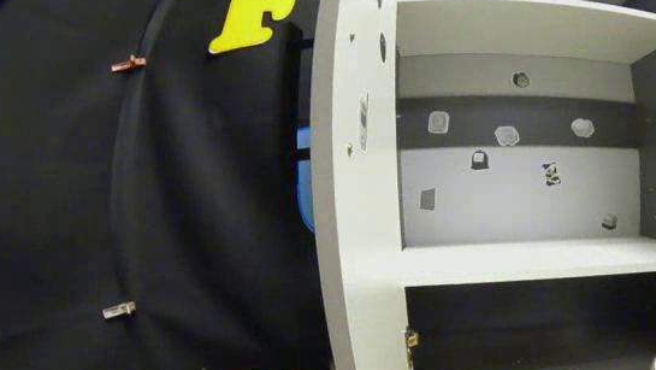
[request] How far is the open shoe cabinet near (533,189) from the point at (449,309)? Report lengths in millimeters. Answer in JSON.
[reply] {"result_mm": 314}
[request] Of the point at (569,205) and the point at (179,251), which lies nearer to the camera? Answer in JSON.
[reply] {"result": "point at (569,205)"}
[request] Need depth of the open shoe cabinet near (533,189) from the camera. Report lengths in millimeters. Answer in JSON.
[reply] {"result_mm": 662}
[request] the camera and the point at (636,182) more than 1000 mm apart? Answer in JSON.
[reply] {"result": false}
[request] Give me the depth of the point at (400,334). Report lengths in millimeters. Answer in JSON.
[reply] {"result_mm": 391}
